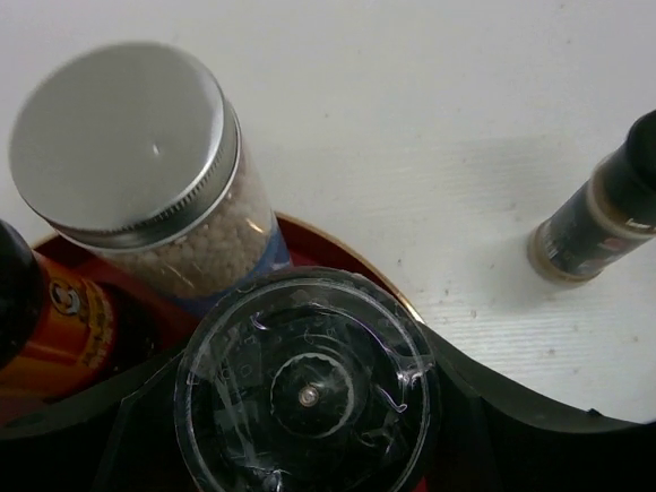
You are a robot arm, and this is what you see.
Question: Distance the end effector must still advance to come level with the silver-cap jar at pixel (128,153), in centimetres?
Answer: 1.4 cm

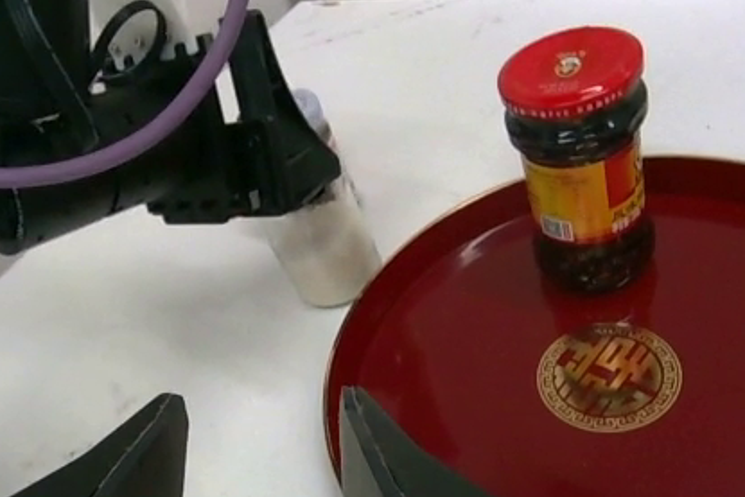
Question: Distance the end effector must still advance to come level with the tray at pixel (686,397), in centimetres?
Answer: 10.9 cm

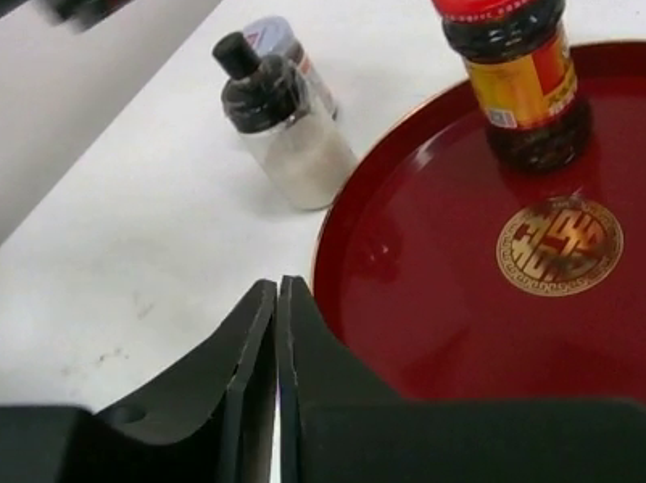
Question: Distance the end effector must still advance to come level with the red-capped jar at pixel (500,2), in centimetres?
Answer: 20.3 cm

